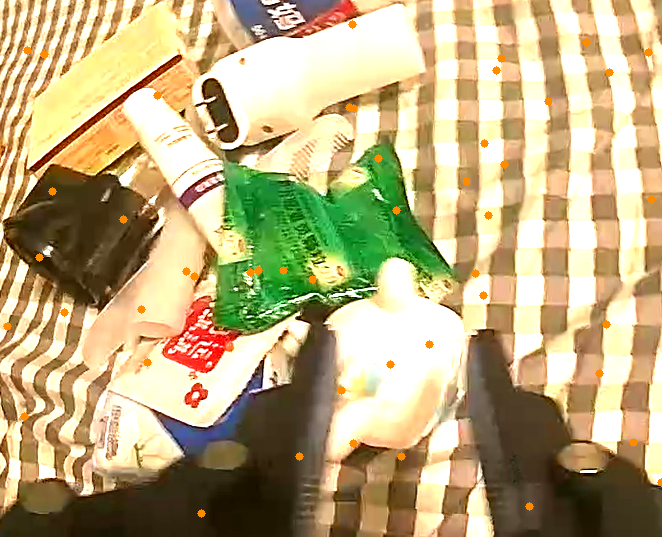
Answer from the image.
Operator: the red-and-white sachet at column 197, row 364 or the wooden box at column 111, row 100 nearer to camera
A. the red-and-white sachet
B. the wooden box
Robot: A
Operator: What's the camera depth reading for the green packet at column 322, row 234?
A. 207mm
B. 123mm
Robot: A
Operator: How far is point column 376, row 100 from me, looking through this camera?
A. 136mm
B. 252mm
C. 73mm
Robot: B
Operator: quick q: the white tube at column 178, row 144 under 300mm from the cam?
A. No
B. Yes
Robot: B
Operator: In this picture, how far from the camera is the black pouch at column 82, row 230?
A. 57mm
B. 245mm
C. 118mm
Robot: B
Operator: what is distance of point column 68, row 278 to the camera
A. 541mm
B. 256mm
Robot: B
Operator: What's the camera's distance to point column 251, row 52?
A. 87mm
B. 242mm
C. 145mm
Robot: B
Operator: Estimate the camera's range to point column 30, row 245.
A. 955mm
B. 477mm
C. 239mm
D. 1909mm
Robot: C
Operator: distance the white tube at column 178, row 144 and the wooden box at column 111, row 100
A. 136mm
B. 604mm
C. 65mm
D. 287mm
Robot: C
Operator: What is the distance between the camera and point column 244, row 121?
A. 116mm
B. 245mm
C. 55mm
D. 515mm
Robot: B
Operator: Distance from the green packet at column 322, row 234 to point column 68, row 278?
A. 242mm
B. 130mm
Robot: B
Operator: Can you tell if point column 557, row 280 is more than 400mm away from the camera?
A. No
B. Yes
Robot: A
